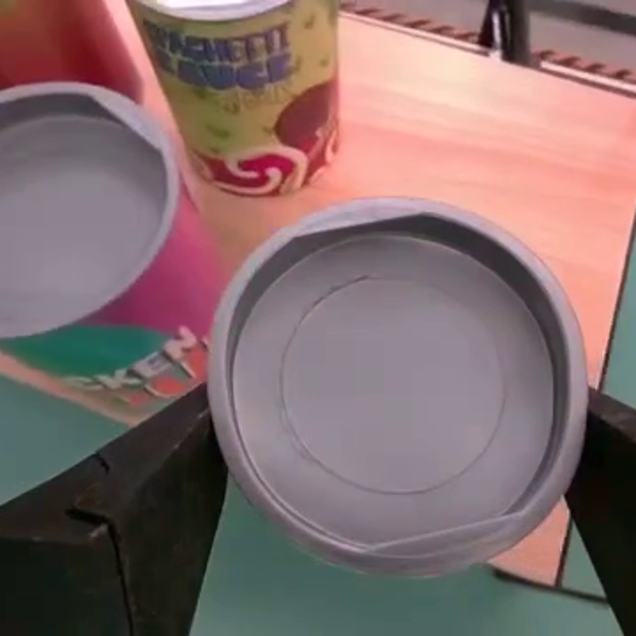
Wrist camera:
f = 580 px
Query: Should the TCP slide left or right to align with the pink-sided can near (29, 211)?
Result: left
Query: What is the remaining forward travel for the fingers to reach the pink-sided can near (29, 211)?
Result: 35 mm
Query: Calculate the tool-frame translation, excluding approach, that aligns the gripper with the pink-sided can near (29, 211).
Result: left by 84 mm; up by 32 mm
